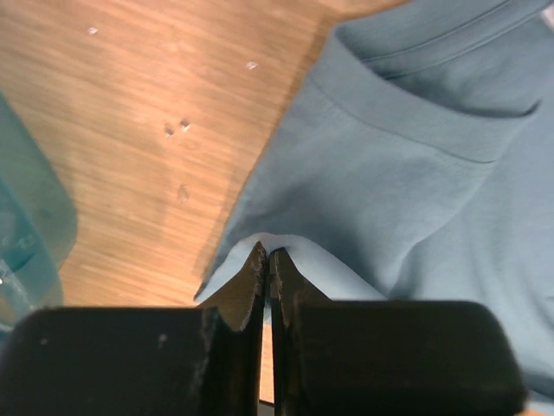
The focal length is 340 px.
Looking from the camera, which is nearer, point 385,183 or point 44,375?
point 44,375

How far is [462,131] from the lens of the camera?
159mm

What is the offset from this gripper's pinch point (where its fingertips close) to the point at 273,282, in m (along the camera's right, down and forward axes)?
(0.002, 0.004, -0.047)

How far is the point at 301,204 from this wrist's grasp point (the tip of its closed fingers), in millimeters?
63

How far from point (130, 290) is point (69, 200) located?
0.091 m

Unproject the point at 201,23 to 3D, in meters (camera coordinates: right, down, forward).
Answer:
(-0.037, -0.089, 0.162)

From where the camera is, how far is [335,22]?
155mm

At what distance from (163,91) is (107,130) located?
46 millimetres

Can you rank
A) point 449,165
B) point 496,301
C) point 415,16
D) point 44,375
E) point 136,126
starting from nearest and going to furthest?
point 44,375, point 415,16, point 449,165, point 136,126, point 496,301

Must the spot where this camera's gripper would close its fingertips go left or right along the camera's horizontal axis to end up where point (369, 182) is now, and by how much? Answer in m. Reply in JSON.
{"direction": "right", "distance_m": 0.054}

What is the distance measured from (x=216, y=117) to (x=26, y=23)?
10.5cm

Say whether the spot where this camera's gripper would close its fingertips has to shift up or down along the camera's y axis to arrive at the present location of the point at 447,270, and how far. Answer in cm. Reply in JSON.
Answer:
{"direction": "down", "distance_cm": 2.1}

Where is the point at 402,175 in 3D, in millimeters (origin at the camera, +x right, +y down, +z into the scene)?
(66, -18, 180)

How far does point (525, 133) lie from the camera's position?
165 millimetres

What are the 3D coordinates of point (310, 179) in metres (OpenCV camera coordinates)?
(0.019, -0.017, 0.196)

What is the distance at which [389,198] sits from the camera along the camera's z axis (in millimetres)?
188

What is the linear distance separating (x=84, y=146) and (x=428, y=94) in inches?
7.78

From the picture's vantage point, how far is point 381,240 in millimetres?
202

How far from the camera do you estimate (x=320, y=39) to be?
0.159 meters

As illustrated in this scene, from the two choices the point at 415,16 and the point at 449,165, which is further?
the point at 449,165

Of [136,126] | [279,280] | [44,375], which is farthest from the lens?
[136,126]

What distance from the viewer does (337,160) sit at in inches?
7.33

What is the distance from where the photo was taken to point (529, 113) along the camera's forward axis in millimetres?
155

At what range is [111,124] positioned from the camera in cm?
19.8

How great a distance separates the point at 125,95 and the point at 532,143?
0.704ft

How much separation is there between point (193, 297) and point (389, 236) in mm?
164

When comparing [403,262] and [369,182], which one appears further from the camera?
[403,262]
